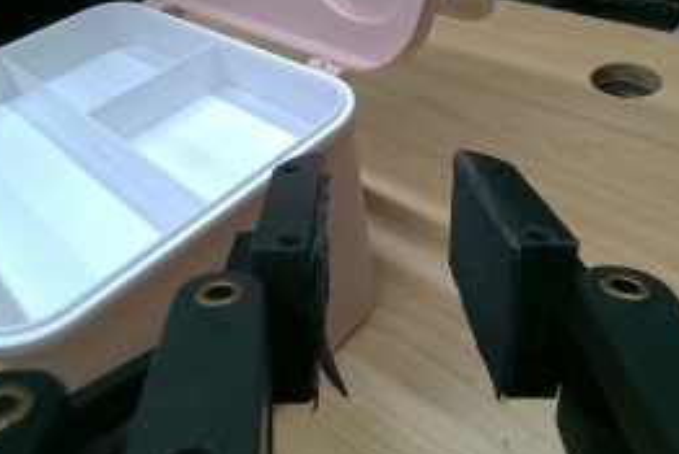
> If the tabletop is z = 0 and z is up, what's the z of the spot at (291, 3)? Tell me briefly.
Measured up from the tabletop, the spot at (291, 3) is at 13.1 cm.
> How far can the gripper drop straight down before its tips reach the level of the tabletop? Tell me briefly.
The fingertips are 17.8 cm off the tabletop.
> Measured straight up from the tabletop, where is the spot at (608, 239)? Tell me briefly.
The spot at (608, 239) is 0.0 cm above the tabletop.
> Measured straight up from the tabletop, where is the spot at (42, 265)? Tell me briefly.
Relative to the tabletop, the height of the spot at (42, 265) is 10.5 cm.
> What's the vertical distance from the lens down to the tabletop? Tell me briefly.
The camera is 25.5 cm above the tabletop.
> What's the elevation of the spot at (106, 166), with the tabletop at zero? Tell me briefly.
Measured up from the tabletop, the spot at (106, 166) is at 10.9 cm.
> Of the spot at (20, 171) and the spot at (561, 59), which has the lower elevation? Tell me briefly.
The one that's lower is the spot at (561, 59).
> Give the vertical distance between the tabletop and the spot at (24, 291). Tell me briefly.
Relative to the tabletop, the height of the spot at (24, 291) is 10.6 cm.
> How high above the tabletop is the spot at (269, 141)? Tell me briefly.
Measured up from the tabletop, the spot at (269, 141) is at 10.6 cm.
